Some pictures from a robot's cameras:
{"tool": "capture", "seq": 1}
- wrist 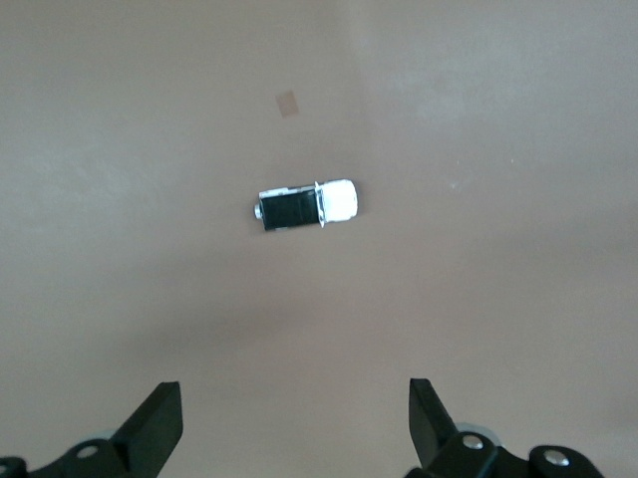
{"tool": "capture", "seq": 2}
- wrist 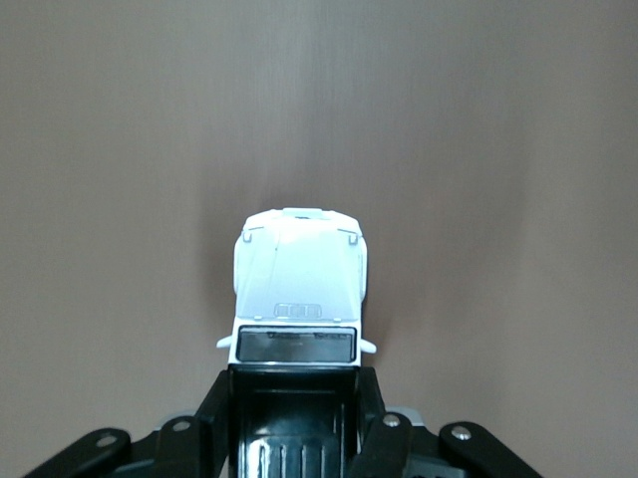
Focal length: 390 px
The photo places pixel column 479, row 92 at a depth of 16 centimeters.
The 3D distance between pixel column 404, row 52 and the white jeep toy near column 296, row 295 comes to 11 centimeters.
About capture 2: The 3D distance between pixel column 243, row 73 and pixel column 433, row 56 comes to 8 centimeters.
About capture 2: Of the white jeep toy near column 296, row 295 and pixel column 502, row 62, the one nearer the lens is the white jeep toy near column 296, row 295.
